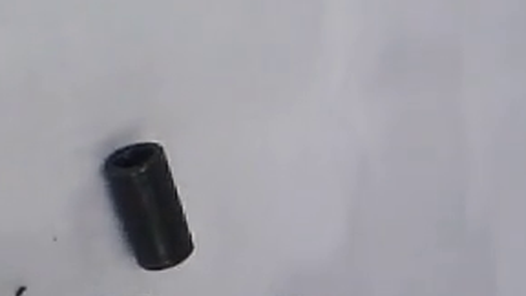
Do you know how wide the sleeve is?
1.8cm
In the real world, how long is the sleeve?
3.6cm
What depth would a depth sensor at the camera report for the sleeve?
24.5cm
